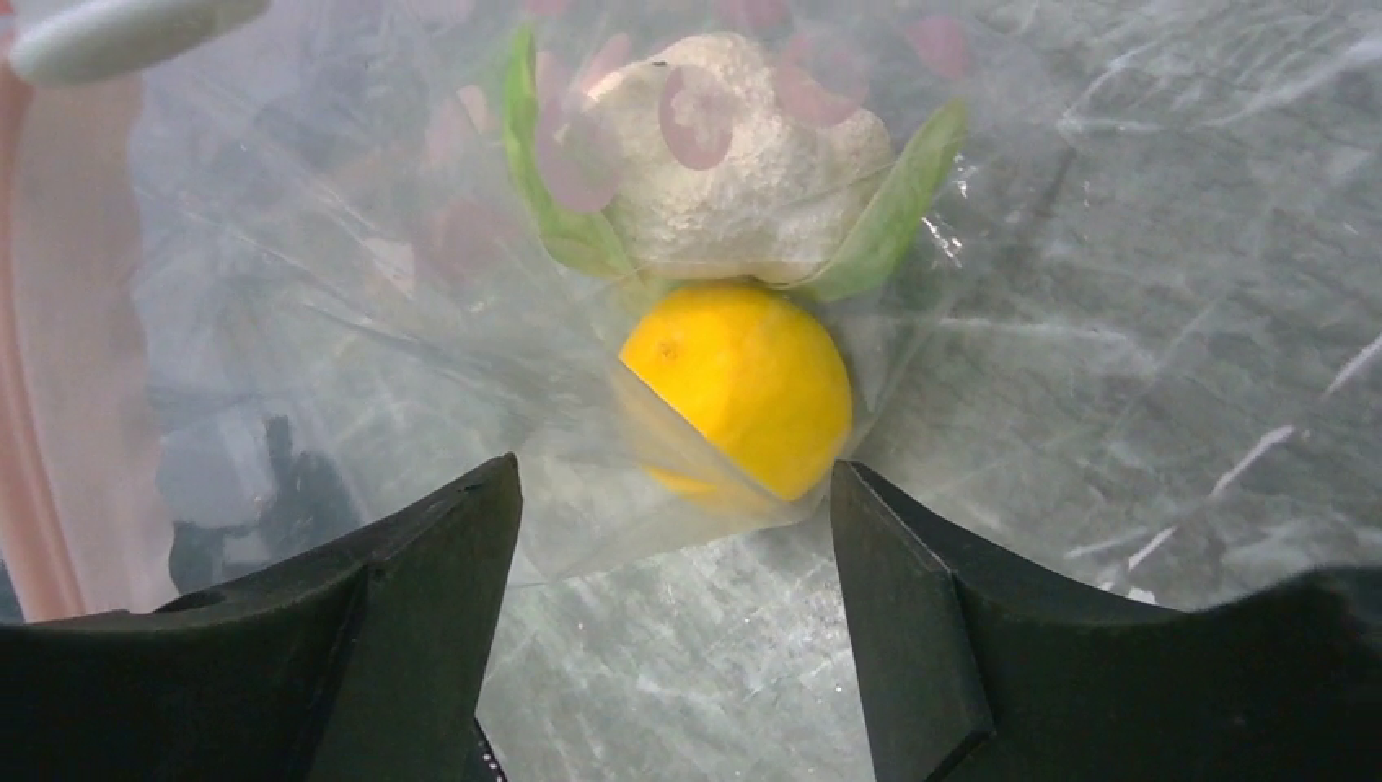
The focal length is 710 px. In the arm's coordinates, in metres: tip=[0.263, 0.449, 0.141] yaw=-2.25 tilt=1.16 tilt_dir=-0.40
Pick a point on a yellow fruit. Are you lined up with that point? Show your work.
Yellow fruit: at (732, 351)
Going straight down, the gripper lands at: (880, 501)
Error right in the image: about -0.016 m
Error up in the image: about 0.040 m
Image right, in the arm's axes = (cos(yaw), sin(yaw)) = (cos(-2.25), sin(-2.25)) = (-0.628, -0.778)
Image up, in the arm's axes = (-sin(yaw), cos(yaw)) = (0.778, -0.628)
Move = error right * image right + error up * image up = -0.016 * (-0.628, -0.778) + 0.040 * (0.778, -0.628) = (0.041, -0.013) m
Target = tip + move = (0.263, 0.449) + (0.041, -0.013) = (0.304, 0.436) m
Length of the move = sqrt(0.041^2 + (-0.013)^2) = 0.043 m
Lined up (within 0.02 m)? 0.043 >= 0.02, so no
